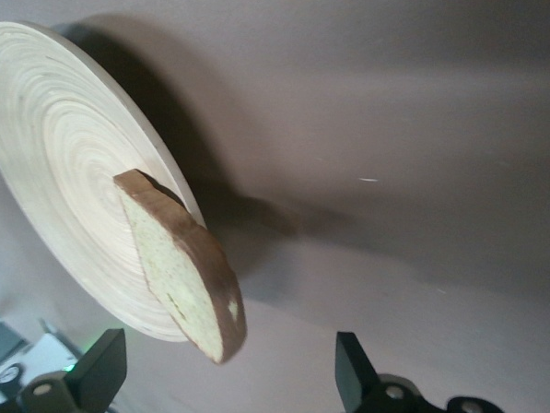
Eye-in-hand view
end effector lateral offset to the bread at (191,277):
3 centimeters to the left
the brown crust at (193,238) separation from fingertips:
6 centimeters
gripper advance to level with the bread at (191,277):
5 centimeters
Up or down in image to aim the jaws at the bread at (191,277):
up
